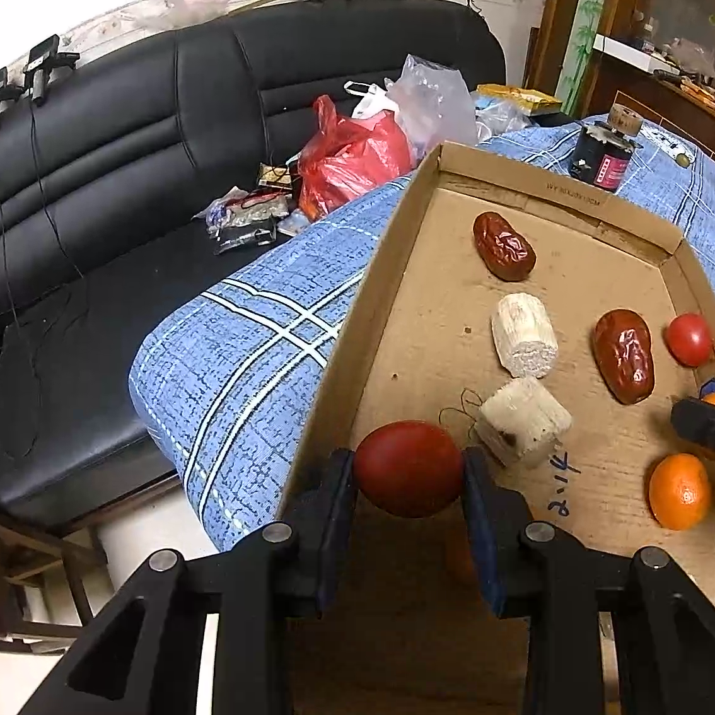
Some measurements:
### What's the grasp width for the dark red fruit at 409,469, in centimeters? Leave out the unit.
3.1

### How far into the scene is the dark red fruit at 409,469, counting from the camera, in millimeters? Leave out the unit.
102

